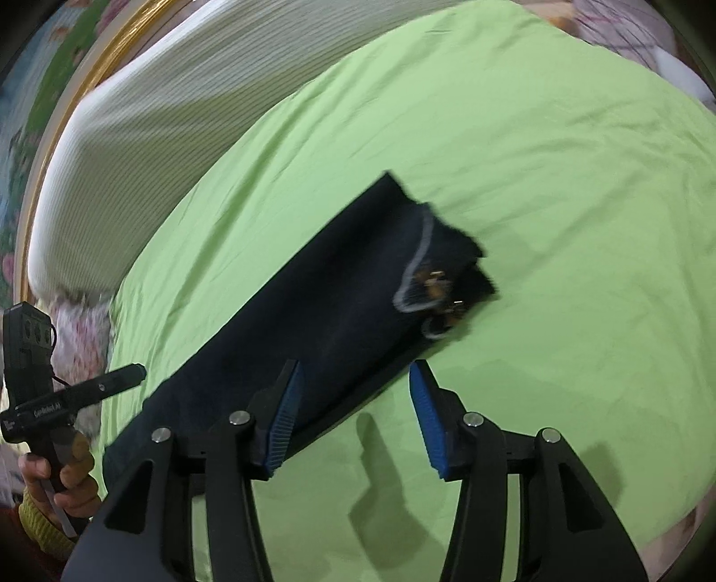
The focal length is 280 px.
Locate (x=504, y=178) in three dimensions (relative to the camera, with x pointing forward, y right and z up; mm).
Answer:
(158, 103, 79)

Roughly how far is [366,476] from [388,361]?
0.076 m

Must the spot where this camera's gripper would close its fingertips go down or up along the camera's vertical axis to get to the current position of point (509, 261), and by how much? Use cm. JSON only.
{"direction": "up", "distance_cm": 5.5}

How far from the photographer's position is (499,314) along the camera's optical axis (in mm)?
137

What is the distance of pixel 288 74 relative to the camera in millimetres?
371

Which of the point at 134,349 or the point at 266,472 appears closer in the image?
the point at 266,472

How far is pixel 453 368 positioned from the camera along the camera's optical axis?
0.141 m

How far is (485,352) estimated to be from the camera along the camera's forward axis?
135mm

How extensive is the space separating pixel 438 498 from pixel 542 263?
5.81 inches

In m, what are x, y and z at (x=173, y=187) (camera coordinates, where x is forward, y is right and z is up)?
(0.442, -0.374, 0.215)

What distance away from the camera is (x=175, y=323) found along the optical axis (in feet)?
1.105

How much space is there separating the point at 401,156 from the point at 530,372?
0.640 ft

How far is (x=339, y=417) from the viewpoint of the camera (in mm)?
161

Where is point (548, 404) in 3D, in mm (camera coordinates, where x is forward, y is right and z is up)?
(108, 101, -59)

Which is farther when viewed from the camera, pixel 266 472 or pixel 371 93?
pixel 371 93

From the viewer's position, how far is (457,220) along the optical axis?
170 mm

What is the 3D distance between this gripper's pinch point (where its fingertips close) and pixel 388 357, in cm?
2.5

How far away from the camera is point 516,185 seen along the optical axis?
0.152 metres

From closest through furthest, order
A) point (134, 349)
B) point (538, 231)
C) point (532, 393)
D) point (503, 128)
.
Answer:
point (532, 393)
point (538, 231)
point (503, 128)
point (134, 349)

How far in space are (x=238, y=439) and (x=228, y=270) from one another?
0.928ft

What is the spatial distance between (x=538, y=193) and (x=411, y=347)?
0.131 metres

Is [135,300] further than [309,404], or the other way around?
[135,300]

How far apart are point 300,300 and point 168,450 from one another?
12.5 centimetres

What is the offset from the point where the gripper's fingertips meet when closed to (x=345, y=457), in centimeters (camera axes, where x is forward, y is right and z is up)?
(2.4, -0.8, -6.9)

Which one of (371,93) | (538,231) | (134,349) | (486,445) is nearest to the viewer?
(486,445)

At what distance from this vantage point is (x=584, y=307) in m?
0.113

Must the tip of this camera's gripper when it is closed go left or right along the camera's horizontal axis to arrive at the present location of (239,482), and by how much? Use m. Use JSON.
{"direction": "left", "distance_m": 0.029}
